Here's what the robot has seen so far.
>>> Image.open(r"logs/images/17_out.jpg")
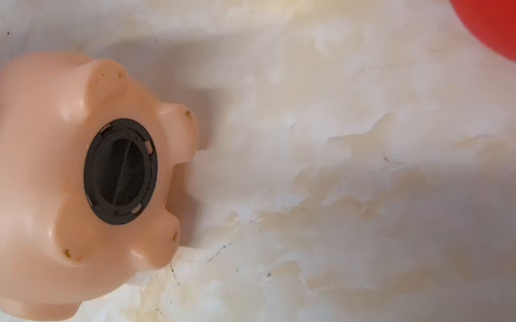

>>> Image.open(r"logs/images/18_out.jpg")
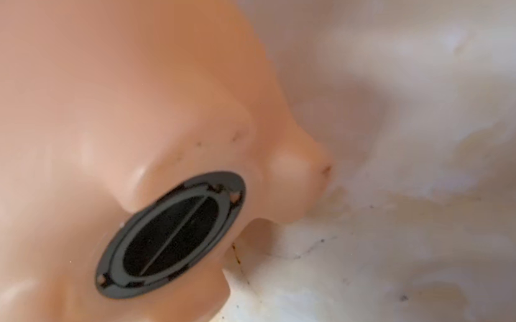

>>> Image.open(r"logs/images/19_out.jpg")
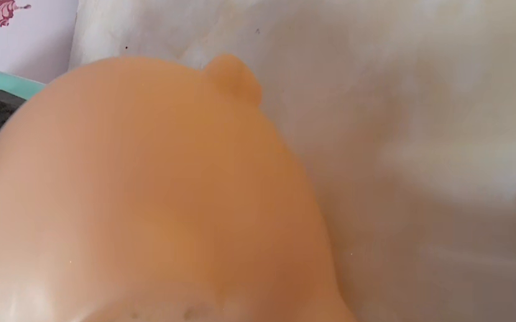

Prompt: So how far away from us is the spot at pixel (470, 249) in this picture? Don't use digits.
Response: One hundred six millimetres.

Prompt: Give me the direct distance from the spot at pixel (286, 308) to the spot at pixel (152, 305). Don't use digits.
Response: Thirty millimetres.

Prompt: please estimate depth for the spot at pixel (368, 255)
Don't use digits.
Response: One hundred twenty-seven millimetres.

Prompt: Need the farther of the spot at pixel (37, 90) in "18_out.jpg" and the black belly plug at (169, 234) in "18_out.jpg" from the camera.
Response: The black belly plug at (169, 234) in "18_out.jpg".

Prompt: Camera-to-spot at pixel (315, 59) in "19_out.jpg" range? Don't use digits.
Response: One hundred fifty-seven millimetres.

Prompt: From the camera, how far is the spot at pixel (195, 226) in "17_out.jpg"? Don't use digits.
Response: Two hundred twenty-three millimetres.

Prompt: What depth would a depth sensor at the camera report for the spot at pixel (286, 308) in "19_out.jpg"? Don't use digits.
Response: Eighty-nine millimetres.

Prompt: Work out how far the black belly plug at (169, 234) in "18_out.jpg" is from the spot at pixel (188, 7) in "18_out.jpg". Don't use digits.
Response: Fifty millimetres.

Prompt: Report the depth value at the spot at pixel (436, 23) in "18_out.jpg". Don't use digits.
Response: One hundred thirty-three millimetres.

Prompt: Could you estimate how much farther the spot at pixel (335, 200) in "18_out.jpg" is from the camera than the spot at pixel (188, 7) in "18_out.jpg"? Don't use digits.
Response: Fifty millimetres.

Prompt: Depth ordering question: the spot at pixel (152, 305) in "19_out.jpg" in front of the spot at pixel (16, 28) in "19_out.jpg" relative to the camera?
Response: Yes.

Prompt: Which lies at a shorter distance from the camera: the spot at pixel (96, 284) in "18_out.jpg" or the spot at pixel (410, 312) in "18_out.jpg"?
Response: The spot at pixel (96, 284) in "18_out.jpg".

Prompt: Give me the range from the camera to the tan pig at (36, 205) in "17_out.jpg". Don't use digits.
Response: One hundred forty-six millimetres.

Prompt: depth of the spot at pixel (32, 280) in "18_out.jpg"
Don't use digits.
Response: Eighty-one millimetres.

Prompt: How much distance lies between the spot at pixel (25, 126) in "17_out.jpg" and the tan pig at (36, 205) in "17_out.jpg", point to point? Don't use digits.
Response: Thirty-one millimetres.

